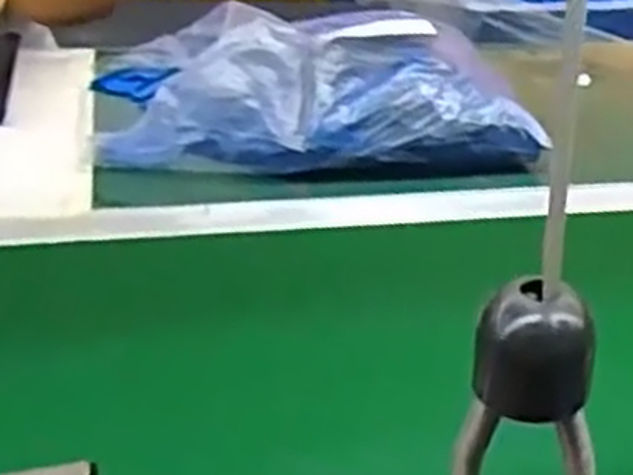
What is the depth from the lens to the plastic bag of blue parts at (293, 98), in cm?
96.6
